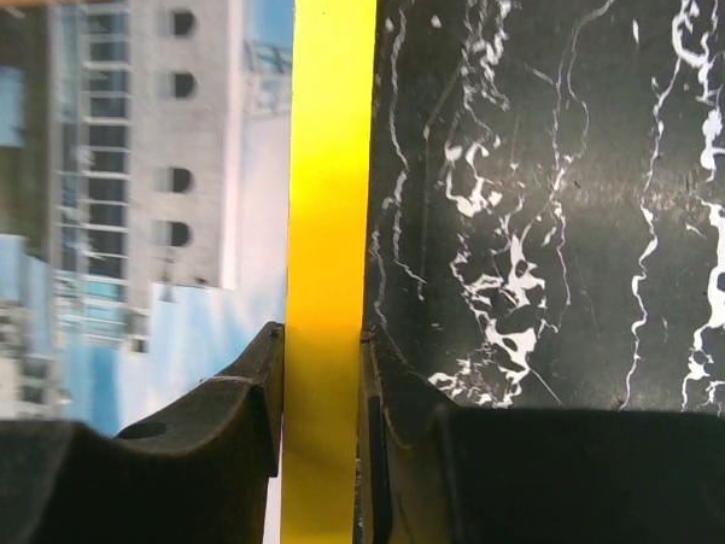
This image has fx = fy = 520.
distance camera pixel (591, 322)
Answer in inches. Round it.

about 11 inches

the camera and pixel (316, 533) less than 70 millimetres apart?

no

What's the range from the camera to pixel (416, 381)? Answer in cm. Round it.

about 10 centimetres

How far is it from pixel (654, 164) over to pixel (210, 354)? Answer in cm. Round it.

about 28 centimetres

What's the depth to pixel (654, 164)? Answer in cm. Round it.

about 27 centimetres

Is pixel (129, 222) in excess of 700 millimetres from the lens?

no

